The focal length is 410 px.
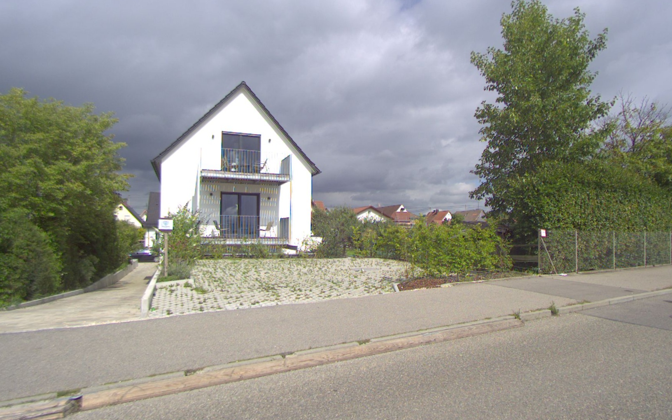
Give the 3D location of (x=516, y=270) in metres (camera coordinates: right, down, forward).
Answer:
(4.90, 1.58, 11.09)

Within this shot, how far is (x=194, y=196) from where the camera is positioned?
17.6m

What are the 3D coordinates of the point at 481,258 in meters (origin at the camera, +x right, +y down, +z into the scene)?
(3.82, 1.23, 10.71)

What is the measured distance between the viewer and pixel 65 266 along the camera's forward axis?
15902 millimetres

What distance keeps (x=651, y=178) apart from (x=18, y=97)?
24.0 meters

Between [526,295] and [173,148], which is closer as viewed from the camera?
[526,295]

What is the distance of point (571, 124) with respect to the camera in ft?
47.4

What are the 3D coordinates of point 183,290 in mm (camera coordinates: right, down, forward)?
(-2944, 1503, 7750)

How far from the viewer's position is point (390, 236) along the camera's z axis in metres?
17.6

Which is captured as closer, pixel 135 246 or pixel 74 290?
pixel 74 290

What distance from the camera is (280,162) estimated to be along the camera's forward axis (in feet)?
67.7

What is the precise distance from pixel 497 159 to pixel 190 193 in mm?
14071

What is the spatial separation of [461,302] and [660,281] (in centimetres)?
639

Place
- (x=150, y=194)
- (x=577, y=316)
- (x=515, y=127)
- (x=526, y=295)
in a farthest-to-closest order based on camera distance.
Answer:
(x=150, y=194), (x=515, y=127), (x=526, y=295), (x=577, y=316)

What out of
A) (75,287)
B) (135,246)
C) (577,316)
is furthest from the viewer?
(135,246)

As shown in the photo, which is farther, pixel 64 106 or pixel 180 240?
pixel 64 106

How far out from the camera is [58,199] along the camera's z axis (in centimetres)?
1473

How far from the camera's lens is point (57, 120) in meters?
14.2

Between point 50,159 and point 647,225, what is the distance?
23635 mm

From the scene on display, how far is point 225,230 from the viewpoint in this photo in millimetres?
20142

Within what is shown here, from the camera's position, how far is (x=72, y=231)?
57.4 ft

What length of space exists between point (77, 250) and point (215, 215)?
23.7 ft

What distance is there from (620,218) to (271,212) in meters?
14.9
